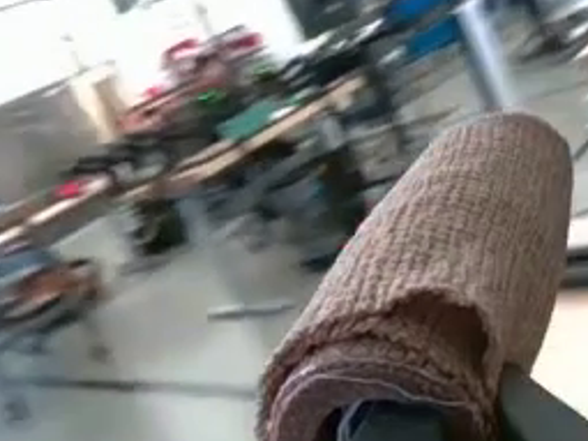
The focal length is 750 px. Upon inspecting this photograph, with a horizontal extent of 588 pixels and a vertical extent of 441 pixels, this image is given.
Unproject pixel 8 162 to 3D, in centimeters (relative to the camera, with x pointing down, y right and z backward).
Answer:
(-34.6, -174.0, -491.8)

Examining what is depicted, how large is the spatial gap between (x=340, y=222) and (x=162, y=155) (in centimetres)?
104.4

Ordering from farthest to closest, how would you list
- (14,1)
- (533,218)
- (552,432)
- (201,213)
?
(14,1), (201,213), (533,218), (552,432)

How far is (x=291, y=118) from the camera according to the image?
410.0cm

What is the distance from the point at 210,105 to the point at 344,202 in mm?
925

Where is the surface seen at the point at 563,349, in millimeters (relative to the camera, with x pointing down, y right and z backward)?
(123, 258, -683)

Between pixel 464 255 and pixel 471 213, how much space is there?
1.1 centimetres

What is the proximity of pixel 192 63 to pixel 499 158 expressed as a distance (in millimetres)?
4964

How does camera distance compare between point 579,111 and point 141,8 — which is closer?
point 579,111

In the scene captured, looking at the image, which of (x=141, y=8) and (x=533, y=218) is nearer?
(x=533, y=218)

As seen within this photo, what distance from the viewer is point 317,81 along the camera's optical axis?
4.624 meters

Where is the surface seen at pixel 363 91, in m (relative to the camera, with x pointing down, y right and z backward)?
(-0.831, 0.460, -4.880)

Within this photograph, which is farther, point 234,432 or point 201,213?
point 201,213

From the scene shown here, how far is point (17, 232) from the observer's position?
15.707 feet

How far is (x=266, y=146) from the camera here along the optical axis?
13.968 feet

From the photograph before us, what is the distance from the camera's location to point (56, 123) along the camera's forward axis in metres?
4.974

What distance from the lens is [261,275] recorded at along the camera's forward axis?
184.91 inches

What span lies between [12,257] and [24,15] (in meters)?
1.501

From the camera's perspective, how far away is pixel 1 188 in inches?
193.05

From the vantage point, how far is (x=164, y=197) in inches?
158.60

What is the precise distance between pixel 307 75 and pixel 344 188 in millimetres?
763

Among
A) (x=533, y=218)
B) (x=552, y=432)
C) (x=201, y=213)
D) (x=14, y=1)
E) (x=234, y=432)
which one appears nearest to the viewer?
(x=552, y=432)

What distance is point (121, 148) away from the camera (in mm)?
4426
